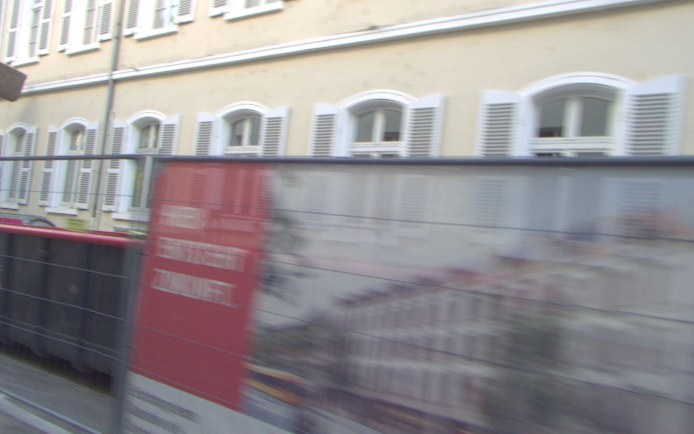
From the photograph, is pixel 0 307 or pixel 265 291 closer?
pixel 265 291

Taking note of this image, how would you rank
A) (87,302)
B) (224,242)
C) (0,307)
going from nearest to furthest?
(224,242) < (87,302) < (0,307)

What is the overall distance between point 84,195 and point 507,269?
11.9 metres

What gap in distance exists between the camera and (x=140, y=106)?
35.8 ft

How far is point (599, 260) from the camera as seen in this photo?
1685mm

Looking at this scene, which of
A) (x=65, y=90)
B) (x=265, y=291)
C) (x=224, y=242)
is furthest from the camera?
(x=65, y=90)

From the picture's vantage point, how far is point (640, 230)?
164 centimetres

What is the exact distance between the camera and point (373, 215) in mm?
2212

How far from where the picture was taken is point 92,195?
11.5 meters

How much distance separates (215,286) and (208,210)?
0.42m

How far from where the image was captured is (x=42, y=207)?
1263 centimetres

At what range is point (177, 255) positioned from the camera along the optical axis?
2.88m

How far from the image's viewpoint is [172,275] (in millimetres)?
2886

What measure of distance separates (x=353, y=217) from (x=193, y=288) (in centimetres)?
113

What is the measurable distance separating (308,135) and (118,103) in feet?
18.5

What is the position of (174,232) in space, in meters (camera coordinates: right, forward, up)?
(-1.03, 2.93, -0.09)

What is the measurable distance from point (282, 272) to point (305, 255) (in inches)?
6.2

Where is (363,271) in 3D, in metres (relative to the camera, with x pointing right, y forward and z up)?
(0.08, 2.23, -0.25)

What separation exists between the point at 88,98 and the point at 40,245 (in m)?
8.25

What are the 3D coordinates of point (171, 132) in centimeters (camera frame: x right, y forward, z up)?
(-358, 1017, 165)

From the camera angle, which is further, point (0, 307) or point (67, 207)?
point (67, 207)

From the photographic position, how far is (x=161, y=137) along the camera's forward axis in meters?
10.3

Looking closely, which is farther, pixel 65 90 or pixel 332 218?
pixel 65 90
